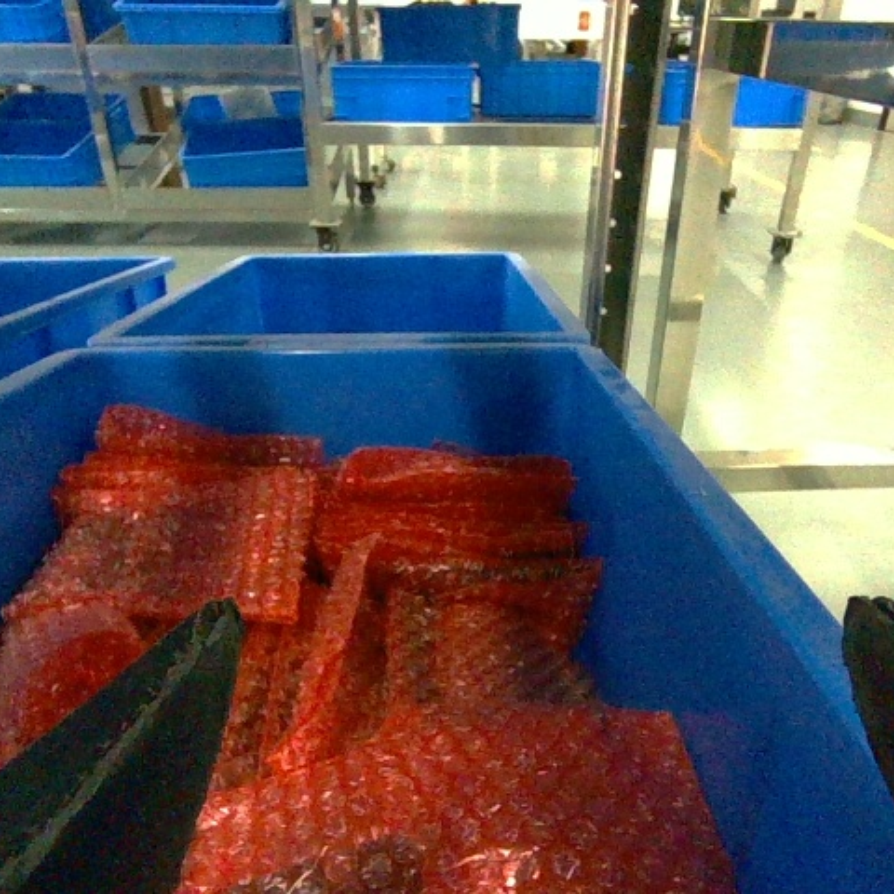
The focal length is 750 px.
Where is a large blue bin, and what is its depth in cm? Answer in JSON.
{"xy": [269, 298], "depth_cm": 92.4}
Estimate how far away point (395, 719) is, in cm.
27.6
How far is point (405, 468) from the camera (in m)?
0.410
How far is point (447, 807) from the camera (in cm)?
22.7
